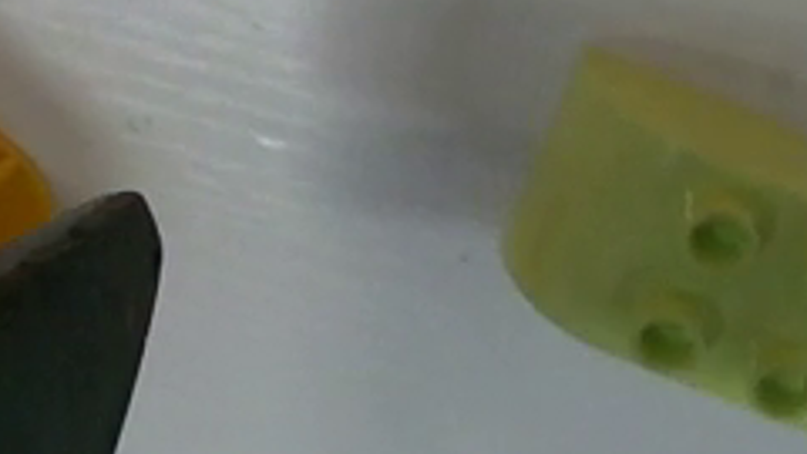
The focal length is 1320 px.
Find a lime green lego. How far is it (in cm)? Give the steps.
Location: (687, 233)
Opposite edges: (655, 368), (760, 116)
Size in the image = sqrt((760 - 655)**2 + (368 - 116)**2) = 273 px
Actual size ~ 3.5 cm
Distance = focal length * actual size / size in the image = 1320 * 3.5 / 273 = 16.9 cm
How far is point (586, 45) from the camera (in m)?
0.175
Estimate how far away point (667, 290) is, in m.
0.165
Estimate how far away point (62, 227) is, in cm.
13.1
